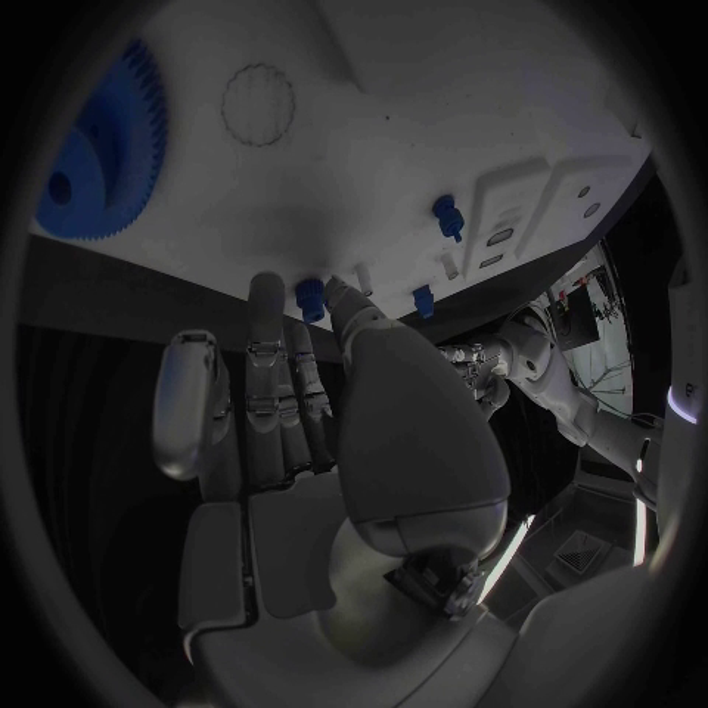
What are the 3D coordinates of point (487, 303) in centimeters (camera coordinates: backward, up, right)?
(-33.3, 7.9, 27.4)

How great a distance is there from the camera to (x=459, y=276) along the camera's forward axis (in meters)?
0.190

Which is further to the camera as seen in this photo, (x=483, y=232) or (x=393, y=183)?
(x=483, y=232)

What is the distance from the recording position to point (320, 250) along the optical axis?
0.110m

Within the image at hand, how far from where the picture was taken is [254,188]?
0.208 feet

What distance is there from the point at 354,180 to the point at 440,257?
0.346 ft

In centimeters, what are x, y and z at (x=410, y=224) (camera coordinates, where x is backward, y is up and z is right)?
(-10.9, 6.3, 3.7)

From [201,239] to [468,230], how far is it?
0.168 metres

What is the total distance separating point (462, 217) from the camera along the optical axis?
0.092m

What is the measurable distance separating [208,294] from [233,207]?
0.215 feet

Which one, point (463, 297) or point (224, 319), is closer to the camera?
point (224, 319)

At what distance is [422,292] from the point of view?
191 millimetres

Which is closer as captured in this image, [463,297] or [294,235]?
[294,235]

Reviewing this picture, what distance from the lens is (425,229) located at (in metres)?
0.115

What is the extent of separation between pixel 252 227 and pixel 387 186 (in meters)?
0.066

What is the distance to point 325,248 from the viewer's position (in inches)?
4.33

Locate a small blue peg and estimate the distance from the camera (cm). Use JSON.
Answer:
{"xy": [311, 298], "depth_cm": 13.1}

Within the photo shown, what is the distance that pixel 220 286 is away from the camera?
107mm
